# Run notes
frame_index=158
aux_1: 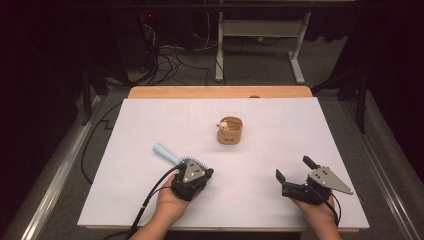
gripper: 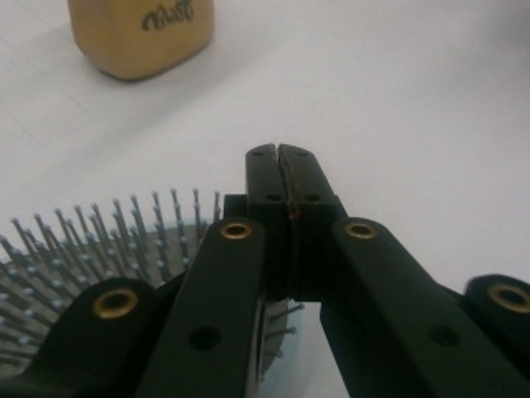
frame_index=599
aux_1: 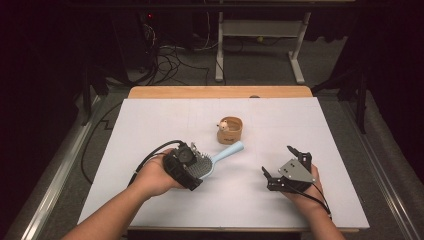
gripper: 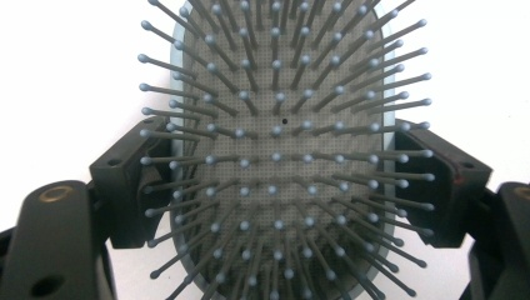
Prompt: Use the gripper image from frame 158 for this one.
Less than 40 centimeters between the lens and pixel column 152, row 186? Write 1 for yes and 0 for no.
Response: 1

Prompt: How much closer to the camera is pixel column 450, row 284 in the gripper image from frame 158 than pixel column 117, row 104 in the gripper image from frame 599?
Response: 2 centimeters

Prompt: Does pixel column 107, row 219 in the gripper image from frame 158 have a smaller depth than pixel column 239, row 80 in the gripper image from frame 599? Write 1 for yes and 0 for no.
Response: 0

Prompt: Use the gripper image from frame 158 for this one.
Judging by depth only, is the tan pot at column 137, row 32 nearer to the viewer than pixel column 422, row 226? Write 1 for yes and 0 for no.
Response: 0

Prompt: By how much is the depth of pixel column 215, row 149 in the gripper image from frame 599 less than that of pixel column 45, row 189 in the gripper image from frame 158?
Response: 7 centimeters

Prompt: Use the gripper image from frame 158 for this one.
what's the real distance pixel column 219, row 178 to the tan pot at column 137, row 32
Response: roughly 9 centimeters

